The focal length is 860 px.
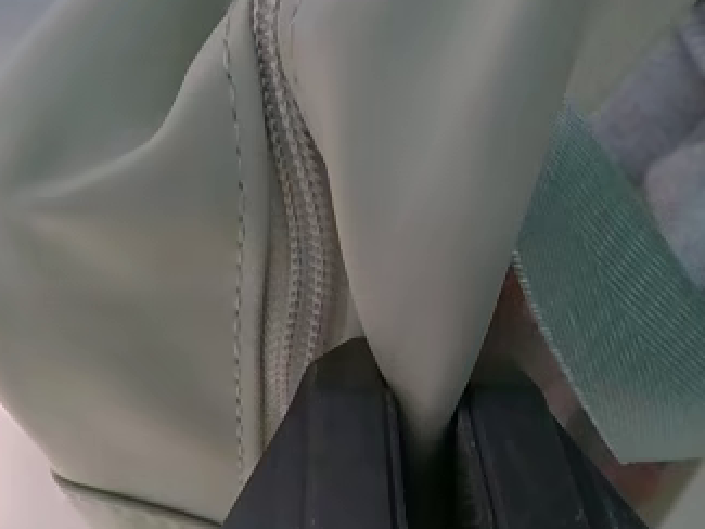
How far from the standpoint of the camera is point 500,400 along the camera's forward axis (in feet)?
0.254

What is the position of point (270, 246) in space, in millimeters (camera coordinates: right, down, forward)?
(-10, -2, 103)

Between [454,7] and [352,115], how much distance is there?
0.049 ft

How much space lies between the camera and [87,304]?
0.118 meters

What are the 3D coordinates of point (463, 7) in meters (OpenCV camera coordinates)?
(0.011, -0.026, 0.089)

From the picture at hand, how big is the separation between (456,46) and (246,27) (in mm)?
27

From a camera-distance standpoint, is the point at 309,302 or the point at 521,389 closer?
the point at 521,389

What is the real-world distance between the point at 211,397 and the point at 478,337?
0.050 m

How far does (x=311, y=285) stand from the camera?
0.335 ft

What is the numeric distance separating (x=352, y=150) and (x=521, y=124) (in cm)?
1.8

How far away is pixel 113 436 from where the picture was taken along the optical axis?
128 mm

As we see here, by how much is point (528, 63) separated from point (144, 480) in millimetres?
87

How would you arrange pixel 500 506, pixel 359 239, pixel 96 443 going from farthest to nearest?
pixel 96 443 > pixel 359 239 > pixel 500 506

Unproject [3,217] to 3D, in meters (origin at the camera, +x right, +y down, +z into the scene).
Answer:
(-0.048, -0.006, 0.116)

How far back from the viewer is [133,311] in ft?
0.381

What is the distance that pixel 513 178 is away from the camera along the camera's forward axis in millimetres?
82

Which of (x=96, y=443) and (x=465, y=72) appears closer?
(x=465, y=72)

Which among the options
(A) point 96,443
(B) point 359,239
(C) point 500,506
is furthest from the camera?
(A) point 96,443

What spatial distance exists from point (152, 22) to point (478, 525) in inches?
3.67

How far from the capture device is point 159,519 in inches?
5.33

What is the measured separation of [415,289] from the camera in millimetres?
82

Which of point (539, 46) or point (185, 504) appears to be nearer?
point (539, 46)

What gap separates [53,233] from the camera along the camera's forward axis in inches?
4.49
